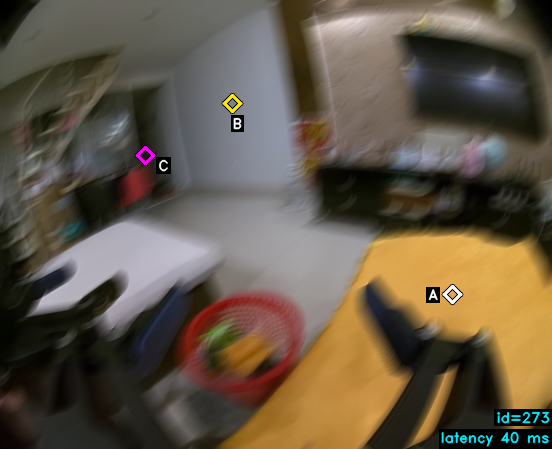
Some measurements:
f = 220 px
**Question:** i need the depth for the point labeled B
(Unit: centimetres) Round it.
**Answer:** 222 cm from the camera.

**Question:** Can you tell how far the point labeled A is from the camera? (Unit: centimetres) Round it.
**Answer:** Close to 30 cm.

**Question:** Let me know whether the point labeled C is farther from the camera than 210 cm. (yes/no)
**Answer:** yes

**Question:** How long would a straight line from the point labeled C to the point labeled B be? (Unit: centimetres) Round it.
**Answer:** It comes to 307 cm.

